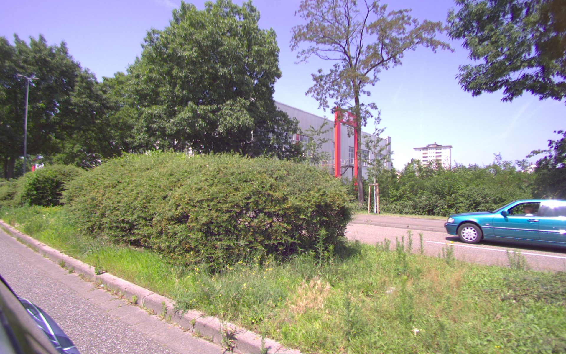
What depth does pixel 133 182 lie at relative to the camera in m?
6.08

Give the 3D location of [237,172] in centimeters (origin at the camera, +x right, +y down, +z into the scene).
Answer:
(-63, -5, 452)

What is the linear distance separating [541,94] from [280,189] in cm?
1464

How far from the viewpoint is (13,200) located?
43.1ft

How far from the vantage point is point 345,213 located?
4.75 m

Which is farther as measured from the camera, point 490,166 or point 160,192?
point 490,166

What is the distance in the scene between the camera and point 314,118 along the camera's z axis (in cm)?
4444

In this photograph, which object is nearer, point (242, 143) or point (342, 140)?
point (242, 143)

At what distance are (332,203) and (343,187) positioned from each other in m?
0.37

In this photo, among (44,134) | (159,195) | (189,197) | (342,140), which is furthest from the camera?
(342,140)

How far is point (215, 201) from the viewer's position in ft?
13.7

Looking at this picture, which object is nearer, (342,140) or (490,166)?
(490,166)

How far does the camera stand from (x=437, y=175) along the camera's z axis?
2656 cm

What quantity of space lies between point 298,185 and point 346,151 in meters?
48.5

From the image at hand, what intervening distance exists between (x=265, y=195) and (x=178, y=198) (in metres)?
1.42

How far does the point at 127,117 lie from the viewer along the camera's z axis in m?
31.8

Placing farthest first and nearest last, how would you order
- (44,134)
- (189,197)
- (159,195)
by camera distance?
1. (44,134)
2. (159,195)
3. (189,197)

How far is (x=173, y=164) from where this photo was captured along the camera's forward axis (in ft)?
21.2

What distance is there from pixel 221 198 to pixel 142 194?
225 cm

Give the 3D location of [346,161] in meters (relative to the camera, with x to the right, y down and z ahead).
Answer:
(11.82, -2.43, 51.32)

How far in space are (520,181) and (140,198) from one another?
25.6 metres

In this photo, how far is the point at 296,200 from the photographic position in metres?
4.16

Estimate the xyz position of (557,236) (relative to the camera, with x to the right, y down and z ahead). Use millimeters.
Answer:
(7328, 1538, 7718)
